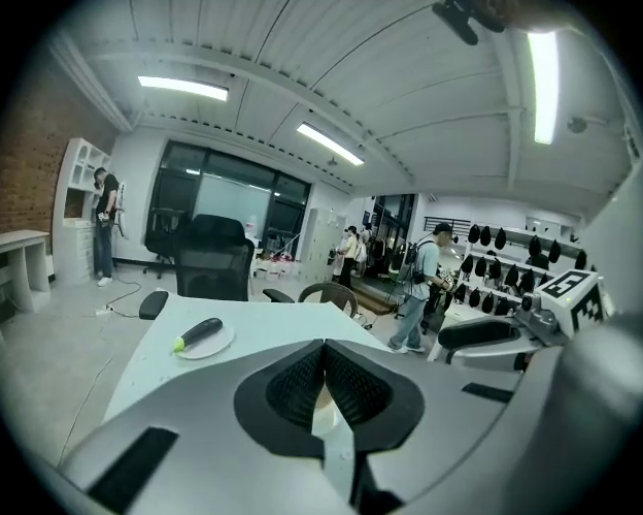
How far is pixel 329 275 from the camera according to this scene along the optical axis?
402.6cm

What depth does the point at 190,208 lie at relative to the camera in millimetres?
2641

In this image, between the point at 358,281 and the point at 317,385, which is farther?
the point at 358,281

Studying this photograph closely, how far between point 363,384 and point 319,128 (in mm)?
3039

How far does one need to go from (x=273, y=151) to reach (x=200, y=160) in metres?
1.62

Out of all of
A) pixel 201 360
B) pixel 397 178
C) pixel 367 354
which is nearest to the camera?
pixel 367 354

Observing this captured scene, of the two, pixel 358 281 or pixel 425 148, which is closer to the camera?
pixel 425 148

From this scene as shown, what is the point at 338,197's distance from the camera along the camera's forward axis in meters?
4.17

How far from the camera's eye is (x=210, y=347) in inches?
11.74

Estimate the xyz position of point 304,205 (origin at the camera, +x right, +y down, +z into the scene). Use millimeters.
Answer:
(-453, -1380, 4055)

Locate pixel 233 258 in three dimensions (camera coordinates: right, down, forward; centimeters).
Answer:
(-56.6, 0.4, 92.7)

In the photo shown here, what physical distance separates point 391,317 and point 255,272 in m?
2.90

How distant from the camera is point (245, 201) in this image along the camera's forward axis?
3276 mm

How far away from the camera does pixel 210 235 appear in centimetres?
82.0

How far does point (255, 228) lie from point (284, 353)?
332.5 centimetres

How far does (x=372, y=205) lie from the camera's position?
4.86 m

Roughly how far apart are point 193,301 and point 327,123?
2.77 metres

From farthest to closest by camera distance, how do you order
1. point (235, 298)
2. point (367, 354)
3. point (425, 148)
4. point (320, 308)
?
point (425, 148), point (235, 298), point (320, 308), point (367, 354)

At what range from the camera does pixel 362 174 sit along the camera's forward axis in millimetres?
3470

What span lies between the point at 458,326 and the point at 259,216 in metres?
3.88

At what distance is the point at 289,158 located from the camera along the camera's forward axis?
3.21m

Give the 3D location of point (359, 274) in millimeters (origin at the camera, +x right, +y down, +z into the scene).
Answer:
(1061, 464, 4312)

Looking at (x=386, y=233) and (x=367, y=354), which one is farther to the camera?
(x=386, y=233)
